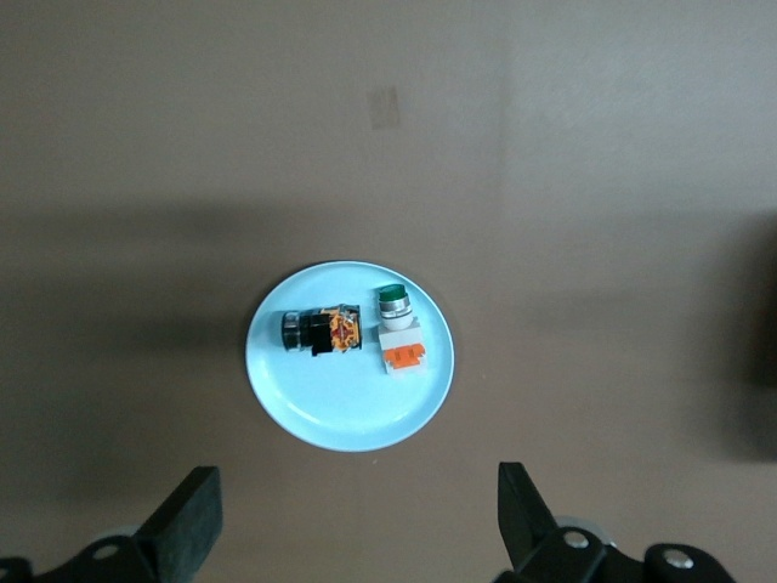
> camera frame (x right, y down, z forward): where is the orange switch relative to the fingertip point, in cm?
(-4.9, -3.3, 22.8)
